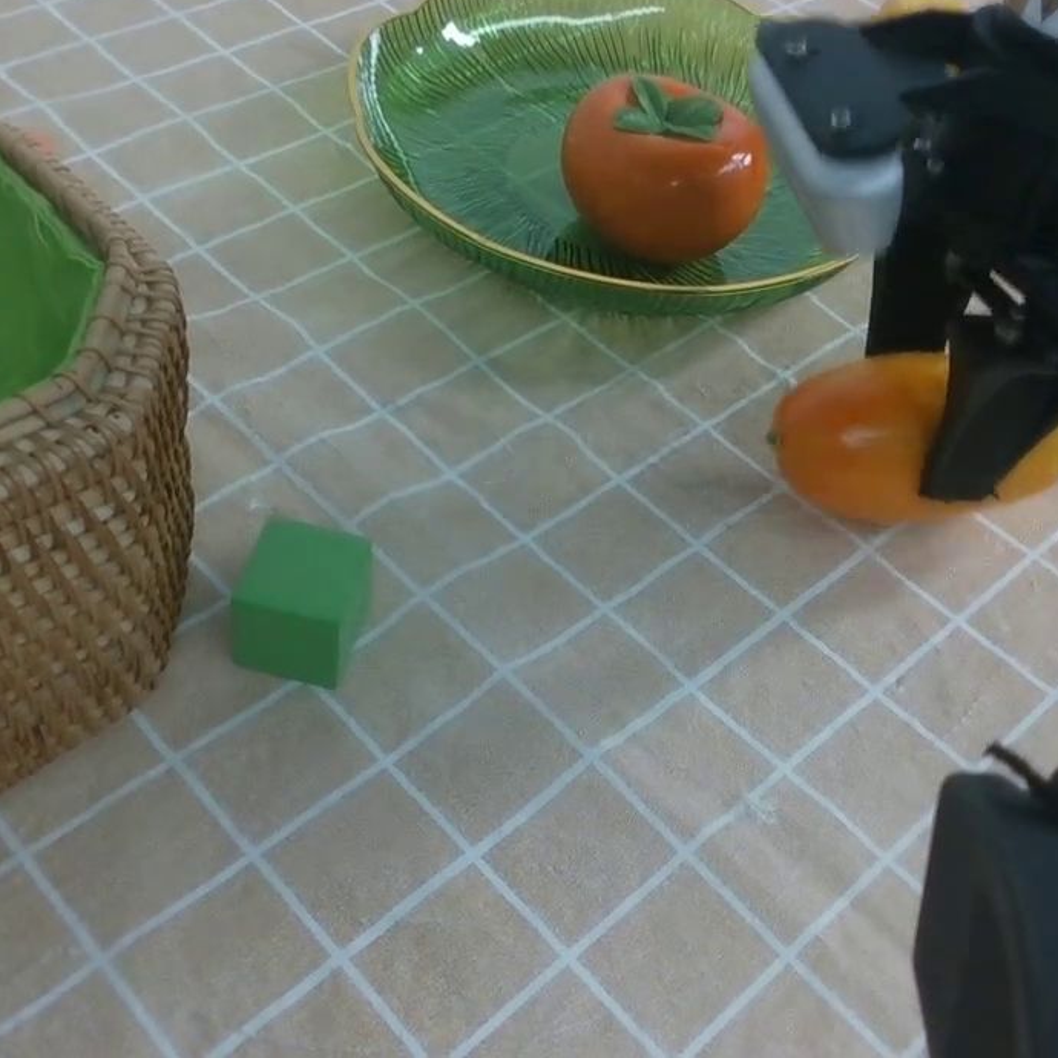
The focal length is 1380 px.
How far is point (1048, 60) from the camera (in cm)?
37.2
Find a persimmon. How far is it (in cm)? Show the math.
Location: (666, 169)
Edges: (567, 126), (756, 216)
Span in the image = sqrt((756 - 567)^2 + (216 - 126)^2) = 209 px
Real span ≈ 8.9 cm
Distance = focal length * real span / span in the image = 1380 * 8.9 / 209 = 58.8 cm
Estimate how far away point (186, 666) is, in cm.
44.8
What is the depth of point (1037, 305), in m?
0.39
